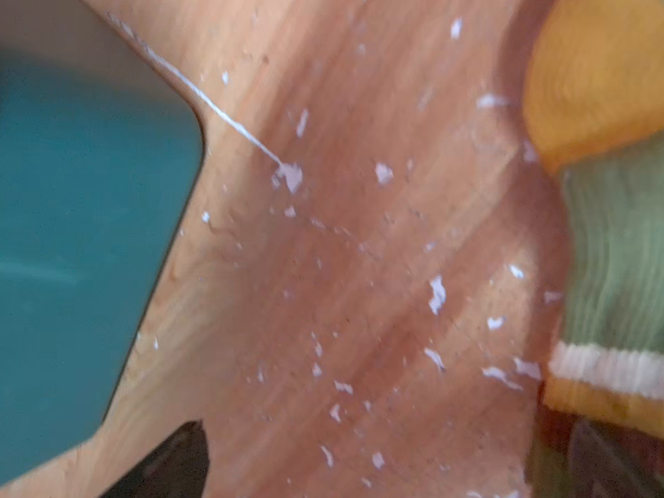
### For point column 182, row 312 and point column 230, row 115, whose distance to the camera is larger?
point column 182, row 312

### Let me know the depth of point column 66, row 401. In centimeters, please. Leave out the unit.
22.1

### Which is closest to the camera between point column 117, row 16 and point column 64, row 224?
point column 64, row 224

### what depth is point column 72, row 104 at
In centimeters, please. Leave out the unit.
13.9

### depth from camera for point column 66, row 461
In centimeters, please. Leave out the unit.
30.0

